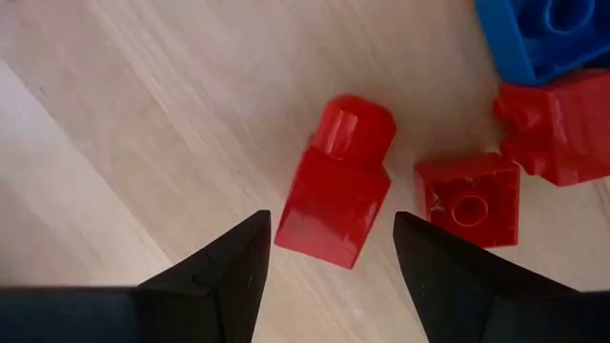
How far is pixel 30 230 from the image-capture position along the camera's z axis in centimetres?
16.3

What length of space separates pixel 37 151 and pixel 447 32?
18.9 centimetres

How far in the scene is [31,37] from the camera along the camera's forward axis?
0.127 meters

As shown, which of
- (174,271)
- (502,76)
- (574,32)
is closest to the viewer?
(174,271)

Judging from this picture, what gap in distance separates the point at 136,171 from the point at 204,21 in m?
0.075

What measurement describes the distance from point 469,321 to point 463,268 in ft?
0.039

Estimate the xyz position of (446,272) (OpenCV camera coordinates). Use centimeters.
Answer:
(3.4, 2.4, 7.6)

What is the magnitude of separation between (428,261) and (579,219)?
0.100 meters

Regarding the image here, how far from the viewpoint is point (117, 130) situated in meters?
0.139

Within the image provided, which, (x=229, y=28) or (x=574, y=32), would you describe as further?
(x=229, y=28)

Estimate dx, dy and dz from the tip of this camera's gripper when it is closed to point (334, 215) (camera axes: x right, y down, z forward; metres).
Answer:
(-0.001, -0.004, 0.003)

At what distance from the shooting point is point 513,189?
11.5 centimetres

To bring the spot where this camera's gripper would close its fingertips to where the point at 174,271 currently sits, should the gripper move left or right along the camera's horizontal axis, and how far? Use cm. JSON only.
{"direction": "left", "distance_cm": 3.8}

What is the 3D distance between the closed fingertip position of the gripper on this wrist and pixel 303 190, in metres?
0.018

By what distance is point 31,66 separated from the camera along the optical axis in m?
0.132

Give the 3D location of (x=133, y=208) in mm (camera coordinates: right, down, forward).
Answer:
(-87, 17, 153)

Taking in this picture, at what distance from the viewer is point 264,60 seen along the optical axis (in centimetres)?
12.3

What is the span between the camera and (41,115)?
139 millimetres

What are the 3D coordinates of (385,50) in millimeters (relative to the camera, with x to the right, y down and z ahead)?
(30, -47, 118)

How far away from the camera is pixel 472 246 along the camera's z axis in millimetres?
76

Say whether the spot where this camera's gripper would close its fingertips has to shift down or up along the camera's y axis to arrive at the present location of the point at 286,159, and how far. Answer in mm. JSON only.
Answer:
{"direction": "up", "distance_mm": 26}

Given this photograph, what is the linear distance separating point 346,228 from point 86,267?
0.496 feet

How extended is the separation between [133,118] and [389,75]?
0.111m

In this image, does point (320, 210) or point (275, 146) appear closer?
point (320, 210)

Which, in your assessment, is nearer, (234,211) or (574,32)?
(574,32)

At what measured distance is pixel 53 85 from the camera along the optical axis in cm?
13.4

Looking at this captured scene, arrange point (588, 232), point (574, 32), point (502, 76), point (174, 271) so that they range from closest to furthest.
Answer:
point (174, 271) < point (574, 32) < point (502, 76) < point (588, 232)
